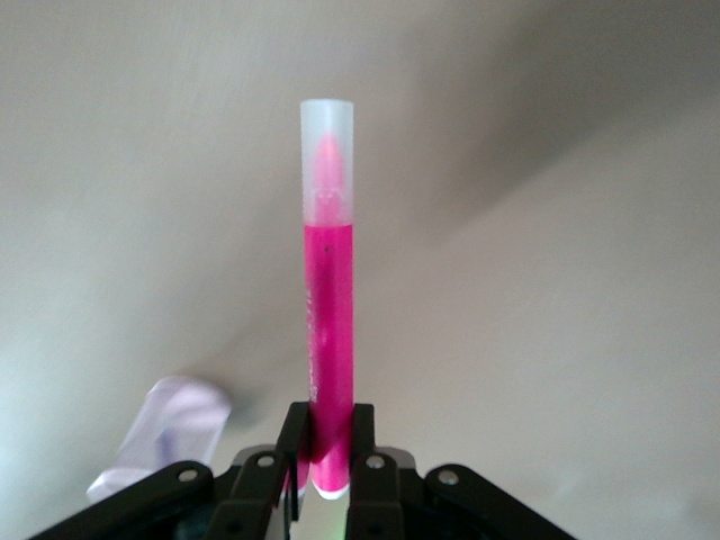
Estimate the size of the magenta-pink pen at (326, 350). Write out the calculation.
Real span ≈ 12.8 cm
Edges: (326, 99), (326, 497)
Span in pixels = 497 − 99 = 398 px
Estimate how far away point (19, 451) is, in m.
0.56
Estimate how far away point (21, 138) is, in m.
0.27
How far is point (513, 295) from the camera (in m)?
0.31
